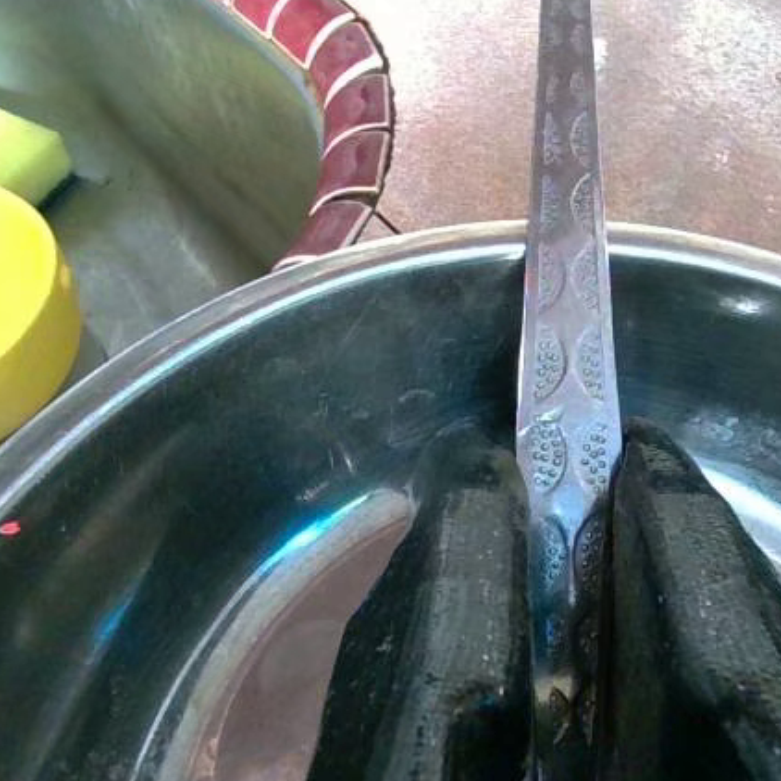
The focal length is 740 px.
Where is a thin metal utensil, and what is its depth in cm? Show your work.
Pixel: (570, 421)
Endpoints: (519, 413), (619, 413)
Span in the image = 619 - 519 = 100 px
Physical span ≈ 1.3 cm
Distance = focal length · physical span / span in the image = 740 · 1.3 / 100 = 9.6 cm
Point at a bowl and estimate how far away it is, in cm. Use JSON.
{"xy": [130, 596], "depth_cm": 10.1}
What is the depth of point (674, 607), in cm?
6.1
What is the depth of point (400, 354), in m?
0.108
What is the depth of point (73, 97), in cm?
32.7
